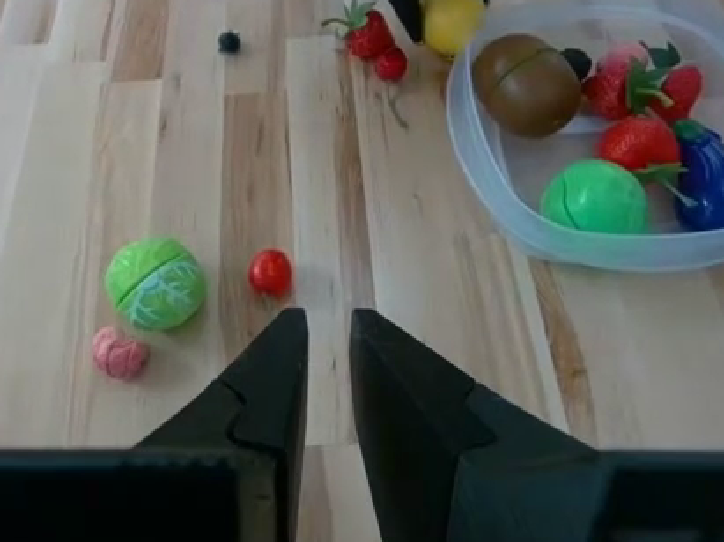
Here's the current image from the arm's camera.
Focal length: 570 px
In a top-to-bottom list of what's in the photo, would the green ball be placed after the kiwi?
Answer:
yes
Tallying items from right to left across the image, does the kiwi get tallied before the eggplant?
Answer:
no
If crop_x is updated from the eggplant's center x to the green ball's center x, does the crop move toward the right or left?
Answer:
left
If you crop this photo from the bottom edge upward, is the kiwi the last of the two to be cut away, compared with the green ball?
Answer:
yes
